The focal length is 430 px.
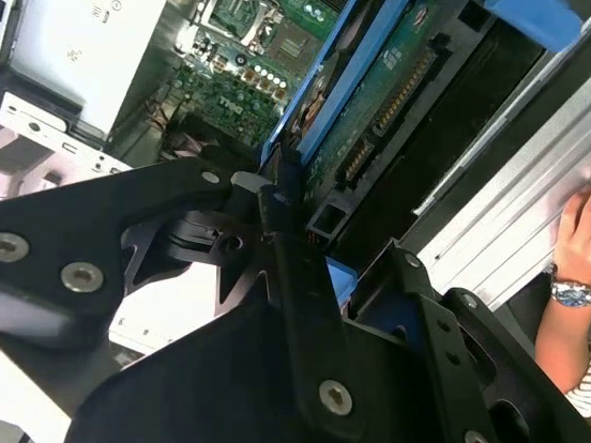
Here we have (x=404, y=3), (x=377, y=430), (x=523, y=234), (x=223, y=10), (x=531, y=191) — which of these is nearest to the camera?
(x=377, y=430)

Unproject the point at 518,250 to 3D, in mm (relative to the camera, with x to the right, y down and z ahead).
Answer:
(301, 40, 569)

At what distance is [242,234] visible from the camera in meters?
0.115

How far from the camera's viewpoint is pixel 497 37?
0.330ft

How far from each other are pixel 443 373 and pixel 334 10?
384 mm

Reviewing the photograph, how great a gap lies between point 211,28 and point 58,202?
371mm

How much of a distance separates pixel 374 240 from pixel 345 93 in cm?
5.2

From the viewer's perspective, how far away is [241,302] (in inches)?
3.98

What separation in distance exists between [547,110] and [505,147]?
3.5 cm

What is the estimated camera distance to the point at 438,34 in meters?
0.103

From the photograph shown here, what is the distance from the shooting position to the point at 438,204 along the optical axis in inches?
12.97

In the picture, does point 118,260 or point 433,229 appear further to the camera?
point 433,229

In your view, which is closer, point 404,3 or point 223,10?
point 404,3

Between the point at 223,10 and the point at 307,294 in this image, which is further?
the point at 223,10

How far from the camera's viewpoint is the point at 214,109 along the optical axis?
45.0 centimetres

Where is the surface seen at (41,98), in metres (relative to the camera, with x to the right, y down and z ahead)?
(-0.181, -0.087, 0.297)

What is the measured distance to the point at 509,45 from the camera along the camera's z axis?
0.101m

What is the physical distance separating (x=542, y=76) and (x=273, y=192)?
0.817ft

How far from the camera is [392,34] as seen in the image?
0.435 ft

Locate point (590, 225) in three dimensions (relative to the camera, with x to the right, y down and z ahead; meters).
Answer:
(0.343, 0.004, 0.487)

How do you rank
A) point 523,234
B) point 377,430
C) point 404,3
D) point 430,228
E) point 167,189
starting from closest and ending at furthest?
1. point 377,430
2. point 167,189
3. point 404,3
4. point 430,228
5. point 523,234

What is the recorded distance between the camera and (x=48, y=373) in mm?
65

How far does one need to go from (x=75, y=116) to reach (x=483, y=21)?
11.51 inches
